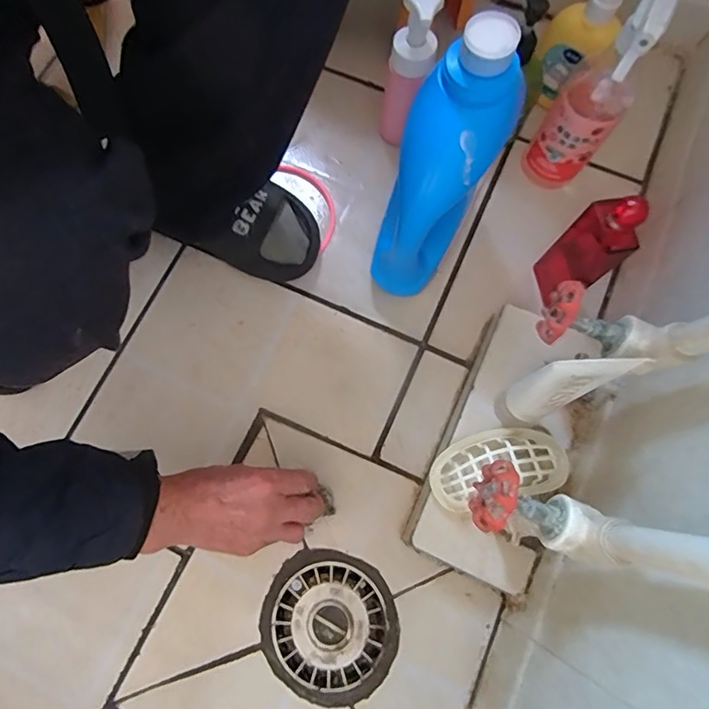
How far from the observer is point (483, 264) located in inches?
23.24

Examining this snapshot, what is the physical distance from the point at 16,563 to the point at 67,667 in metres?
0.20

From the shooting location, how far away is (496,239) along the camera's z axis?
59.7 centimetres

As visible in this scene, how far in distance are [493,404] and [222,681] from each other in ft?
1.21

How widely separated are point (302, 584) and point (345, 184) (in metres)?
0.45

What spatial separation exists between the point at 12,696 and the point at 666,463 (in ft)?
1.90

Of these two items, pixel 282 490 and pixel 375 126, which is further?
pixel 375 126

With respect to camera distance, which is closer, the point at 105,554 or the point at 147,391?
the point at 105,554

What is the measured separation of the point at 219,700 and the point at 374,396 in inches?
12.76

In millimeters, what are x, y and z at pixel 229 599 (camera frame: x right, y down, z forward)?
(-123, 239, 481)

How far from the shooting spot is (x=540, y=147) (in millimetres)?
577

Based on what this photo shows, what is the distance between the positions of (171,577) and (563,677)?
34.6 cm

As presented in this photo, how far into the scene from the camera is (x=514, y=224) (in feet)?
1.99

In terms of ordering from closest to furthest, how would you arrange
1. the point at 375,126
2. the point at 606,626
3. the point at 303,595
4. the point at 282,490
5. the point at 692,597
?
1. the point at 692,597
2. the point at 606,626
3. the point at 282,490
4. the point at 303,595
5. the point at 375,126

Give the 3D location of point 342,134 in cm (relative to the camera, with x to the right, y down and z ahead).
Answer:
(-1.7, -27.7, 62.4)

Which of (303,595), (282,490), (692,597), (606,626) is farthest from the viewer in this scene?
(303,595)

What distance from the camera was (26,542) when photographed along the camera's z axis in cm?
31.7

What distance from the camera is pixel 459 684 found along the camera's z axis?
0.47 meters

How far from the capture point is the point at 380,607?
49.6cm

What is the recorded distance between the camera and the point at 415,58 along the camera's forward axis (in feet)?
1.67

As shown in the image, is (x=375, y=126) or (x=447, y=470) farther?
(x=375, y=126)

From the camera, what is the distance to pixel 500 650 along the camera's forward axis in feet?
1.50

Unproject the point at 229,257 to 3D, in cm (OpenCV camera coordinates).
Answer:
(-13.9, -10.6, 53.8)
